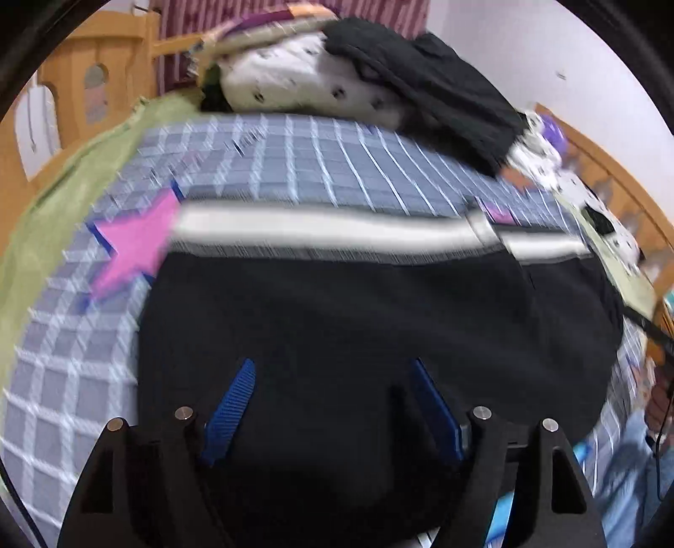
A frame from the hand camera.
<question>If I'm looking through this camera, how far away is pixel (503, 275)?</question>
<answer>about 19.1 cm</answer>
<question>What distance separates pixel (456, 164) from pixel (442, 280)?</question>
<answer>about 39.7 cm</answer>
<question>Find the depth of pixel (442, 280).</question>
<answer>about 18.4 cm</answer>
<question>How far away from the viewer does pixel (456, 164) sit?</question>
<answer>about 43.9 cm</answer>
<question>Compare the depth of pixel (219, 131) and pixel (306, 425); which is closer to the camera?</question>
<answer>pixel (306, 425)</answer>
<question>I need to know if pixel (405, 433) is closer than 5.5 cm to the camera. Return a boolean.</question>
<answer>false</answer>
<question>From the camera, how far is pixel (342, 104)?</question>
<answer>about 42.9 cm</answer>
